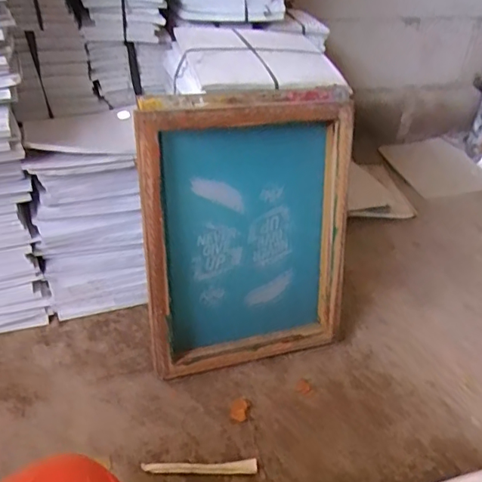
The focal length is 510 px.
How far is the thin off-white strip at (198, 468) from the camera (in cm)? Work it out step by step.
Endpoints: (145, 472), (258, 466)
Real size ~ 16.8 cm
Apparent size = sqrt((258 - 145)**2 + (472 - 466)**2) = 113 px
Depth = focal length * real size / apparent size = 510 * 16.8 / 113 = 75.8 cm
